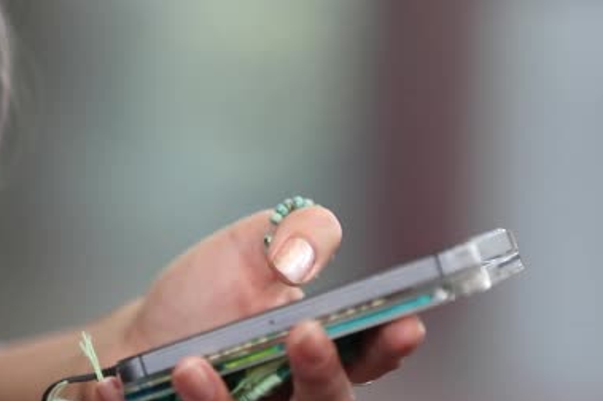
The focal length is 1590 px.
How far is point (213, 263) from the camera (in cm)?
58.1
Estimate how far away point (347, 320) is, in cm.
43.9
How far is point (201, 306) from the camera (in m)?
0.578
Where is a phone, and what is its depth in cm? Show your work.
Pixel: (330, 312)
Endpoints: (123, 385), (517, 249)
Apparent size = √((517 − 123)² + (385 − 249)²) = 417 px
Real size ≈ 11.5 cm
Depth = focal length × real size ÷ apparent size = 1590 × 11.5 ÷ 417 = 43.8 cm
